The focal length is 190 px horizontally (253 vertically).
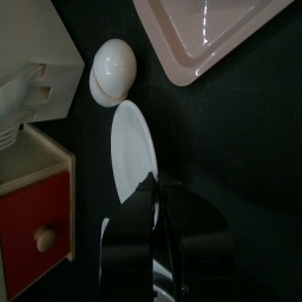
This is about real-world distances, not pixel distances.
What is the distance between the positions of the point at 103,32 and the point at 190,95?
0.395ft

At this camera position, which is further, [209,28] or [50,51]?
[50,51]

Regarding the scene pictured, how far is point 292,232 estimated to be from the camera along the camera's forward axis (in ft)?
0.446

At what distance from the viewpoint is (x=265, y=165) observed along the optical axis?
5.46 inches

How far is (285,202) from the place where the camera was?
0.135 meters

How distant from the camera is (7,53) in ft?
0.565

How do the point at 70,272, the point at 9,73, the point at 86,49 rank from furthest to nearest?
the point at 70,272
the point at 86,49
the point at 9,73

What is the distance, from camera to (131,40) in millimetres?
190

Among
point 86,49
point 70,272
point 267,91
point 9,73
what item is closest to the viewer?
point 267,91

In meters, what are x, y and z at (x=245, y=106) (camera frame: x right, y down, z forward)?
(0.072, -0.026, 0.140)

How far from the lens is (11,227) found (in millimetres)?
229

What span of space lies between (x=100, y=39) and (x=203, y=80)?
0.426 ft

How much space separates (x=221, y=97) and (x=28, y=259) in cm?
29.2

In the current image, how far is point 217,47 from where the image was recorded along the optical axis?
5.41 inches

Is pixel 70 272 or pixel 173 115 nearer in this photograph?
pixel 173 115

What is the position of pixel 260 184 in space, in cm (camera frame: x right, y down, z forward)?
(8.5, 1.9, 14.3)

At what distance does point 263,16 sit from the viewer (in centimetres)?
11.7

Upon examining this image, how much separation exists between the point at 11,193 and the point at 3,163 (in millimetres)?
49

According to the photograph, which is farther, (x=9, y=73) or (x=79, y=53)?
(x=79, y=53)

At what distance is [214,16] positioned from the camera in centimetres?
14.1

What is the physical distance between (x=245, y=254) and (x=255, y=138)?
2.99 inches

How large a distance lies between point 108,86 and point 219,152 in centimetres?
10.7

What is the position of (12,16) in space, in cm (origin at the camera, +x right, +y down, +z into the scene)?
(-15.1, -11.1, 19.9)
